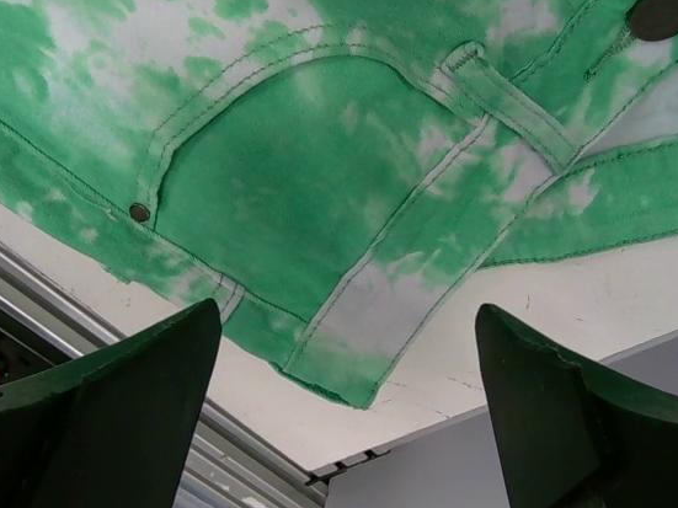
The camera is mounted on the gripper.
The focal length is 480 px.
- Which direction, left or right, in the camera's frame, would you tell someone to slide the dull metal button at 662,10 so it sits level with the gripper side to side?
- left
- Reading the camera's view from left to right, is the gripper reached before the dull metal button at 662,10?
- yes
